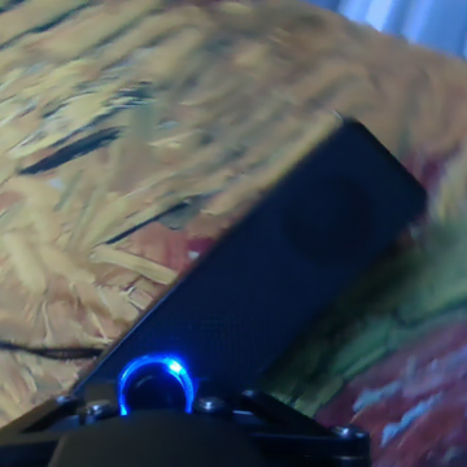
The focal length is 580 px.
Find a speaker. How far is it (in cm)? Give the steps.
Position in the image: (227, 319)
Endpoints: (211, 250), (297, 336)
Apparent size = √((297 - 211)² + (336 - 250)²) = 122 px
Real size ≈ 5.6 cm
Distance = focal length × real size / apparent size = 580 × 5.6 / 122 = 26.6 cm
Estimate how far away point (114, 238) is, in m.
0.330
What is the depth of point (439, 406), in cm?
32.1
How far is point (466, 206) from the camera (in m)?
0.331
